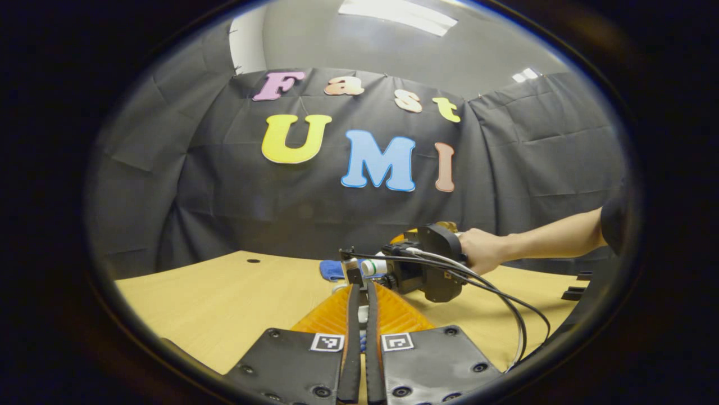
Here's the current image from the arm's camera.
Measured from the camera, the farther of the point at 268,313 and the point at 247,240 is the point at 247,240.
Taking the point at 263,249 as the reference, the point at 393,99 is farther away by 202 millimetres.
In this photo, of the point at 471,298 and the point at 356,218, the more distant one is the point at 356,218.
